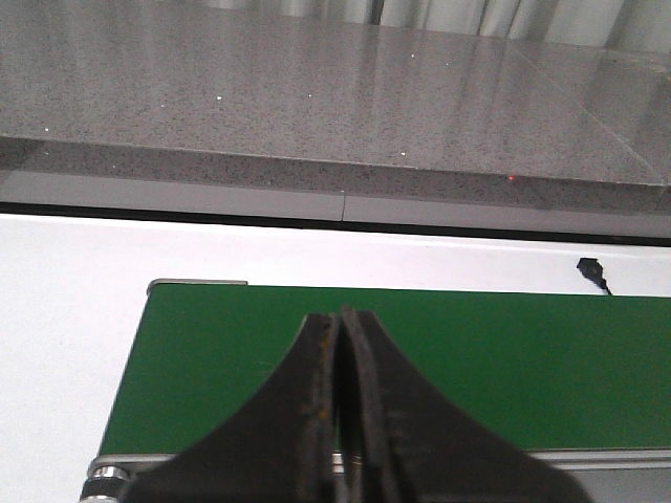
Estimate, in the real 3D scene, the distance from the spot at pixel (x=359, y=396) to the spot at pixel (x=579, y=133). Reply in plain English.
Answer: The vector from the spot at pixel (x=359, y=396) to the spot at pixel (x=579, y=133) has a length of 0.720 metres.
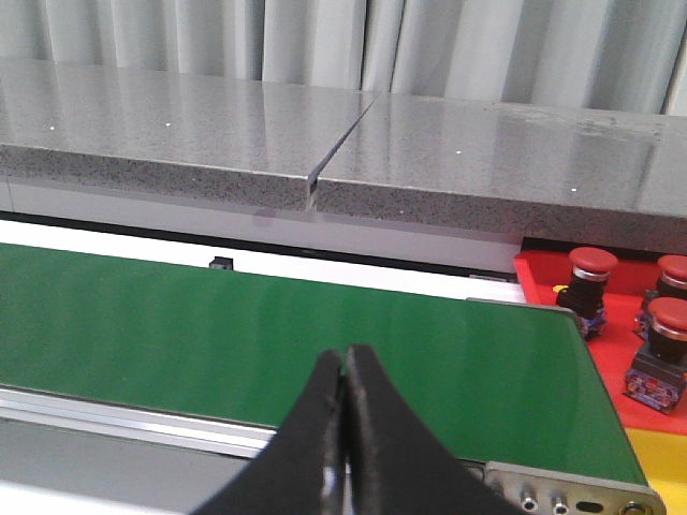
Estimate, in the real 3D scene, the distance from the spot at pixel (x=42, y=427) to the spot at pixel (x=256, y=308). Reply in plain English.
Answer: The vector from the spot at pixel (x=42, y=427) to the spot at pixel (x=256, y=308) has a length of 0.136 metres.
